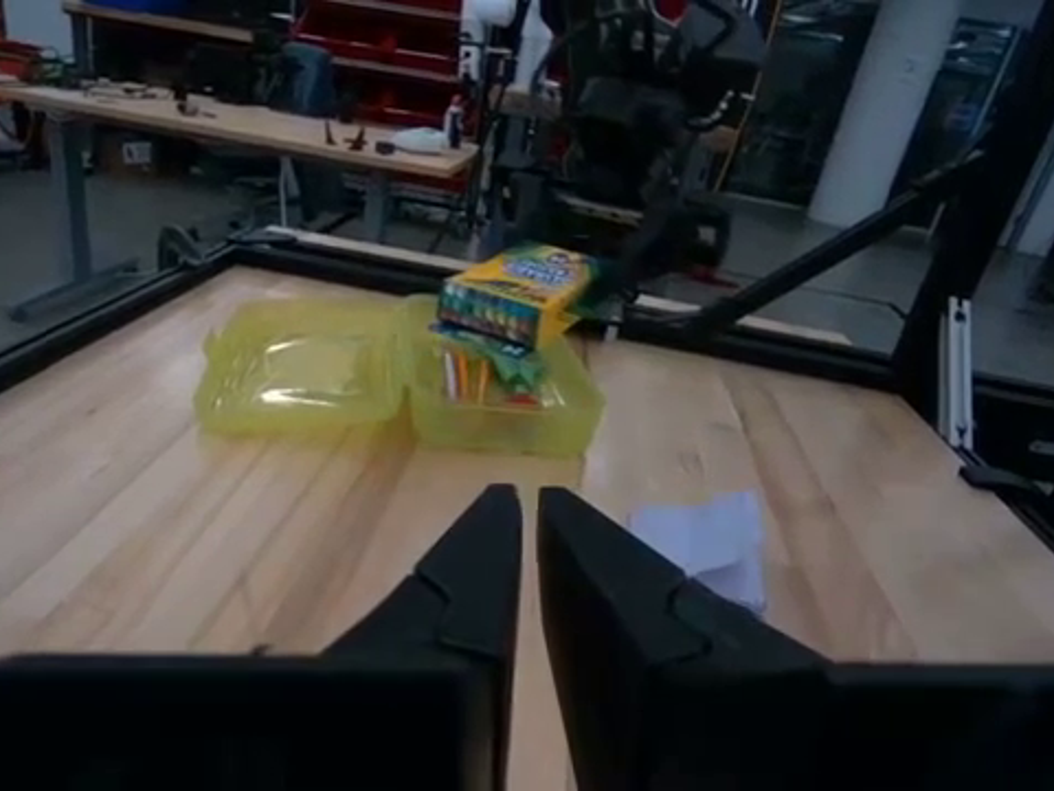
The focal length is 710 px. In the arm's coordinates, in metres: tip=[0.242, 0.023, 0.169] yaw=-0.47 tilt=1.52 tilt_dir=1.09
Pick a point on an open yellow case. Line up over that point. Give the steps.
Open yellow case: at (405, 381)
Going straight down, the gripper lands: below the picture
Gap right in the picture ≈ -0.042 m
Gap up in the picture ≈ 0.398 m
Picture right, in the arm's axes = (cos(yaw), sin(yaw)) = (cos(-0.47), sin(-0.47)) = (0.892, -0.453)
Picture up, in the arm's axes = (-sin(yaw), cos(yaw)) = (0.453, 0.892)
Move = gap right · picture right + gap up · picture up = -0.042 · (0.892, -0.453) + 0.398 · (0.453, 0.892) = (0.143, 0.374) m
Target = tip + move = (0.242, 0.023) + (0.143, 0.374) = (0.385, 0.397) m
Length of the move = √(0.143² + 0.374²) = 0.400 m
Lined up before moving (within 0.02 m)? 0.400 ≥ 0.02, so no
